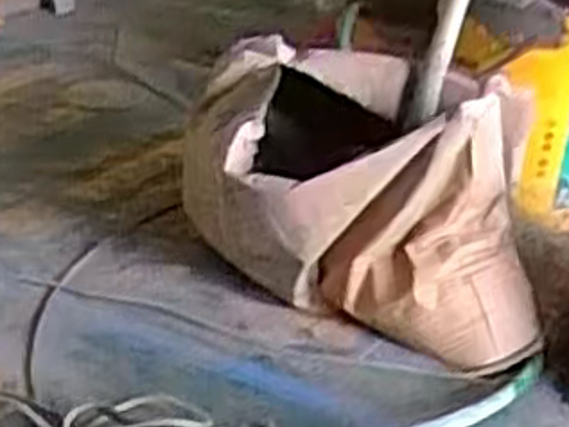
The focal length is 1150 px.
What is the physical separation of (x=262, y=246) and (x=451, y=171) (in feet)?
0.828

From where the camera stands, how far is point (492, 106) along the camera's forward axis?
1329 mm

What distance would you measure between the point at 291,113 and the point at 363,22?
0.517 metres

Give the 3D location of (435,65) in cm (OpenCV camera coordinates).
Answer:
(20.2, -19.9, 161.4)

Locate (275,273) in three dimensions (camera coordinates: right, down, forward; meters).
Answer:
(-0.012, 0.076, 1.456)

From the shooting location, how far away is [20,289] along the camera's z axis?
1.495 m

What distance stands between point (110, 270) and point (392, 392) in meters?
0.434

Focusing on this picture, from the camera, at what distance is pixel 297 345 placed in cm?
141.6

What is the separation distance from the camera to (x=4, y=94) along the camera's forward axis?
2110mm

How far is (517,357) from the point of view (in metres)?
1.380

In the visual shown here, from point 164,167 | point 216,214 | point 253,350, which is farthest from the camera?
point 164,167

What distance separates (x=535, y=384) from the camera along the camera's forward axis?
4.412 ft

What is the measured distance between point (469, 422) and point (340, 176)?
30.9 cm

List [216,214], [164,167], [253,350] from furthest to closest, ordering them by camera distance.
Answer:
1. [164,167]
2. [216,214]
3. [253,350]

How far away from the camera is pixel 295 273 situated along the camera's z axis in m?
1.440

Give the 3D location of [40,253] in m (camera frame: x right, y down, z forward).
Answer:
(-0.341, 0.056, 1.591)

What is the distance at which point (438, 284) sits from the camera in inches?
54.66

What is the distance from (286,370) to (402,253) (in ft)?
0.646

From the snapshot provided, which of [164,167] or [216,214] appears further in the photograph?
[164,167]

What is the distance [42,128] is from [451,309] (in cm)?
98.0

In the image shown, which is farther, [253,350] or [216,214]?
[216,214]

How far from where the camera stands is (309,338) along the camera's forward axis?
1428 millimetres
